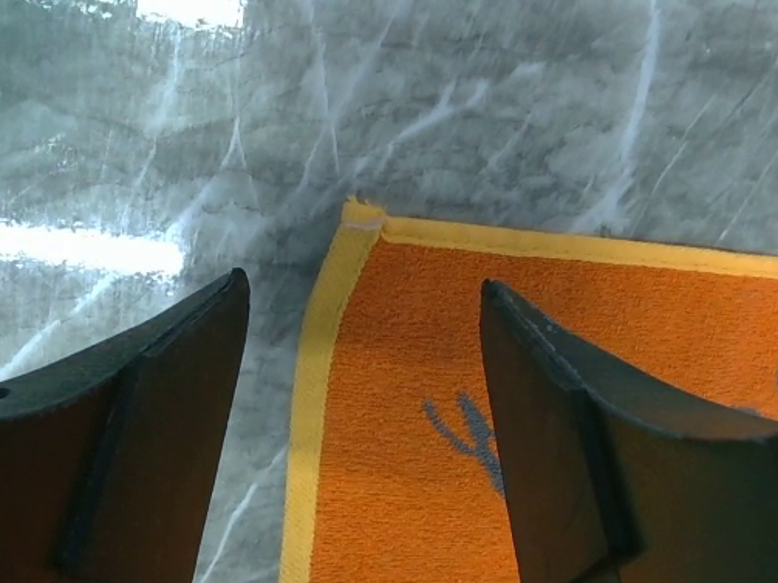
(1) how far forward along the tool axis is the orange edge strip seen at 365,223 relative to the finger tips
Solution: 22 millimetres
